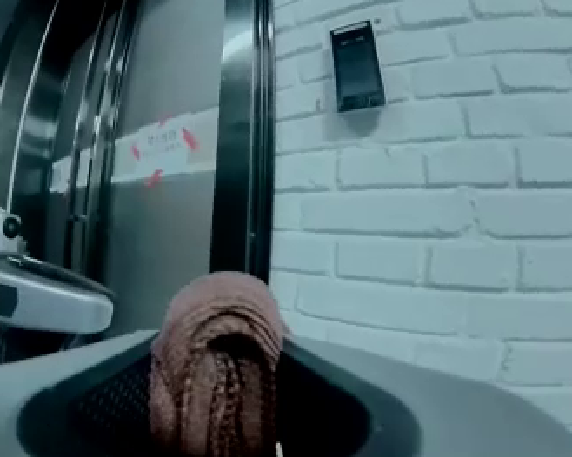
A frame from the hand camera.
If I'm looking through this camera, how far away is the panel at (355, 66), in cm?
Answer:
The panel at (355, 66) sits about 36.4cm away.
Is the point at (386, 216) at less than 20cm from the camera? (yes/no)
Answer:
no
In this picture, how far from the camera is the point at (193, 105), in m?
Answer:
Maybe 0.768m.
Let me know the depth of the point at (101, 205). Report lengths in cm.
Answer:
97.7cm from the camera.
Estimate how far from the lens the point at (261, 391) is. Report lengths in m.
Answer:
Around 0.090m.
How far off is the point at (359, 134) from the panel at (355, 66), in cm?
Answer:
Somewhere around 10.4cm.
